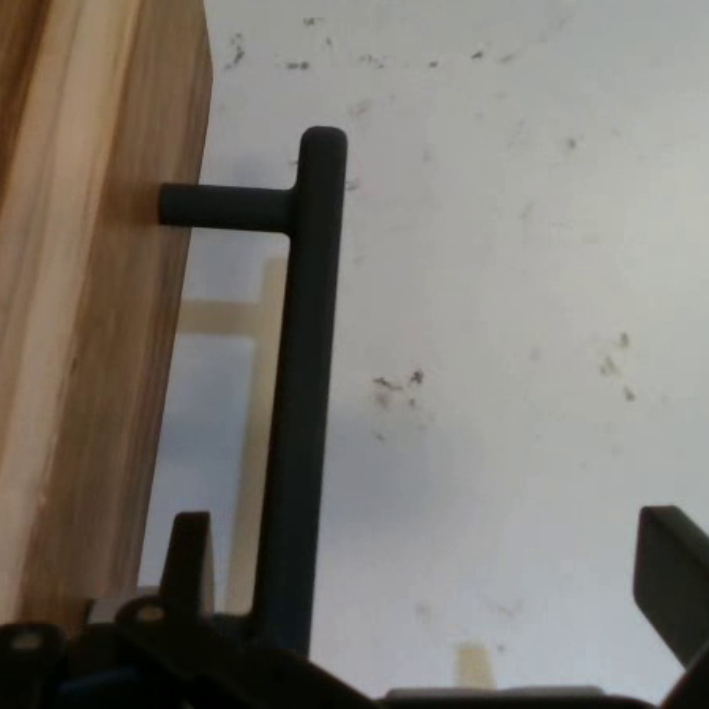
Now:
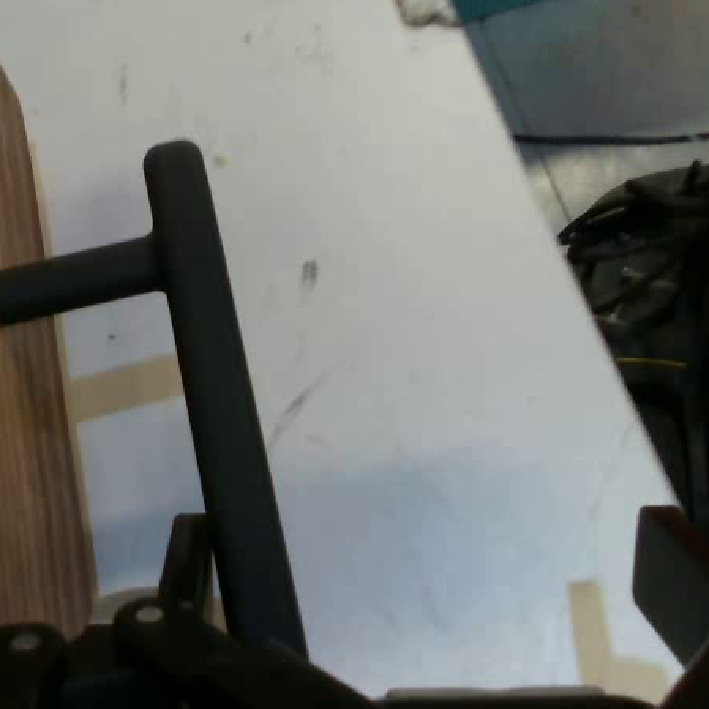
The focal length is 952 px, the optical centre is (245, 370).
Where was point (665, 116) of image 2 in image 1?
out of view
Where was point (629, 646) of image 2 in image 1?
out of view
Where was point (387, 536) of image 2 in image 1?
out of view
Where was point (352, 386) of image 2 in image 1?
out of view
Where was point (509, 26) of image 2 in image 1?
out of view
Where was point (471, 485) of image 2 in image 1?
out of view
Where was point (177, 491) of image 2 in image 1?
out of view
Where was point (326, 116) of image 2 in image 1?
out of view
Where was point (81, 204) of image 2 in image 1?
out of view
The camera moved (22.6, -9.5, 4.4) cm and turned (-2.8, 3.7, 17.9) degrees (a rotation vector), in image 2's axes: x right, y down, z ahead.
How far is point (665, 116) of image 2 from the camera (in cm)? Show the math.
Same point in image 1: out of view, so can't triangulate
Depth: about 87.9 cm
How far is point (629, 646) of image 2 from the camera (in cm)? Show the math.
Same point in image 1: out of view, so can't triangulate
Depth: about 23.6 cm
